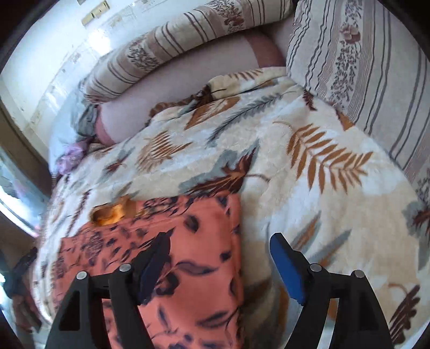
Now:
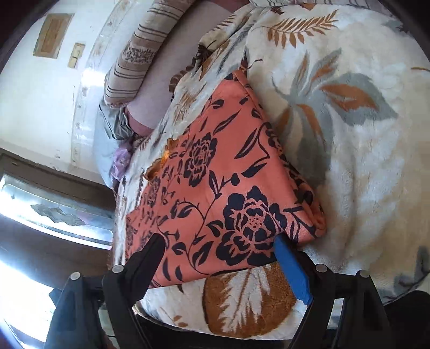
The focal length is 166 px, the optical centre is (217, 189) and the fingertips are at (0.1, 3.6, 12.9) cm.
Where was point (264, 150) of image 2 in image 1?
[228, 338]
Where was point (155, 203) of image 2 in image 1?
[94, 265]
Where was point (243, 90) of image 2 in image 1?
[231, 237]
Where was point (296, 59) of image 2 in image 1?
[303, 213]
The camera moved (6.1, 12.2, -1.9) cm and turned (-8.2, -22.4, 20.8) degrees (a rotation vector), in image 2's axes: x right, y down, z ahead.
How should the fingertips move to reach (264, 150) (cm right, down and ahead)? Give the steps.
Same point in image 1: (228, 338)
Lens distortion: too large to triangulate
Estimated depth ≈ 12.0 cm
Right of the camera = (x − centre x) × depth / focal length = (264 − 217) × 12.0 / 166 = 3.4 cm
Down from the camera = (y − centre y) × depth / focal length = (150 − 189) × 12.0 / 166 = -2.8 cm
From the fingertips = (right, down, depth) − fingertips = (3.4, -2.8, 12.0) − (0.1, 3.6, 12.9) = (3.3, -6.4, -0.9) cm
If I closed now, would that point be between the fingertips? no
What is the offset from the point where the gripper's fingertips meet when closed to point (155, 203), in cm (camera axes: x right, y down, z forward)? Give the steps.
Same point in image 1: (94, 265)
Lens distortion: too large to triangulate
Estimated depth ≈ 30.2 cm
Right of the camera ≈ -12.1 cm
Down from the camera ≈ 2.8 cm
From the fingertips = (right, down, depth) − fingertips = (-12.1, 2.8, 30.2) − (0.1, 3.6, 12.9) = (-12.2, -0.8, 17.3) cm
If I closed now, would that point be between the fingertips? no
